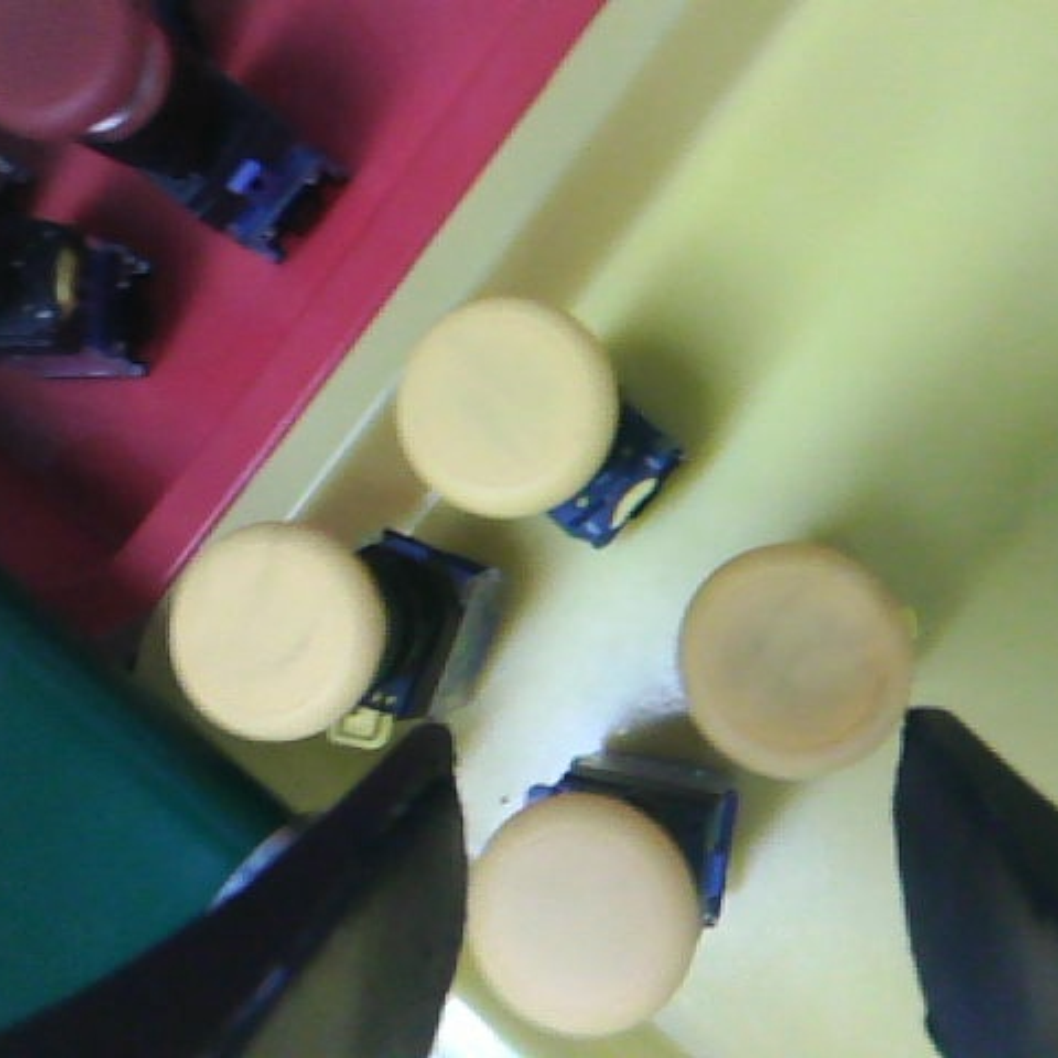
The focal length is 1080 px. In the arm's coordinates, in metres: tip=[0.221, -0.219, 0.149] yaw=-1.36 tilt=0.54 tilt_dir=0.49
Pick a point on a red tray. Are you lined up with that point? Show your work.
Red tray: pixel (102, 479)
Spot straight below the gripper: (756, 761)
Gap right in the image ≈ -0.168 m
Gap up in the image ≈ 0.065 m
Image right, in the arm's axes = (cos(yaw), sin(yaw)) = (cos(-1.36), sin(-1.36)) = (0.209, -0.978)
Image up, in the arm's axes = (-sin(yaw), cos(yaw)) = (0.978, 0.209)
Move = gap right × image right + gap up × image up = -0.168 × (0.209, -0.978) + 0.065 × (0.978, 0.209) = (0.028, 0.178) m
New position = tip + move = (0.221, -0.219) + (0.028, 0.178) = (0.249, -0.041) m
Distance to move = √(0.028² + 0.178²) = 0.180 m
Lined up (within 0.02 m)? 0.180 ≥ 0.02, so no
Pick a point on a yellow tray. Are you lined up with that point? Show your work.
Yellow tray: pixel (995, 303)
Spot straight below the gripper: (756, 761)
Gap right in the image ≈ 0.049 m
Gap up in the image ≈ 0.095 m
Image right, in the arm's axes = (cos(yaw), sin(yaw)) = (cos(-1.36), sin(-1.36)) = (0.209, -0.978)
Image up, in the arm's axes = (-sin(yaw), cos(yaw)) = (0.978, 0.209)
Move = gap right × image right + gap up × image up = 0.049 × (0.209, -0.978) + 0.095 × (0.978, 0.209) = (0.103, -0.028) m
New position = tip + move = (0.221, -0.219) + (0.103, -0.028) = (0.324, -0.247) m
Distance to move = √(0.103² + (-0.028)²) = 0.107 m
Lined up (within 0.02 m)? 0.107 ≥ 0.02, so no
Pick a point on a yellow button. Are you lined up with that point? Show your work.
Yellow button: pixel (510, 402)
Spot straight below the gripper: (756, 761)
Gap right in the image ≈ -0.039 m
Gap up in the image ≈ 0.058 m
Image right, in the arm's axes = (cos(yaw), sin(yaw)) = (cos(-1.36), sin(-1.36)) = (0.209, -0.978)
Image up, in the arm's axes = (-sin(yaw), cos(yaw)) = (0.978, 0.209)
Move = gap right × image right + gap up × image up = -0.039 × (0.209, -0.978) + 0.058 × (0.978, 0.209) = (0.049, 0.050) m
New position = tip + move = (0.221, -0.219) + (0.049, 0.050) = (0.270, -0.169) m
Distance to move = √(0.049² + 0.050²) = 0.070 m
Lined up (within 0.02 m)? 0.070 ≥ 0.02, so no
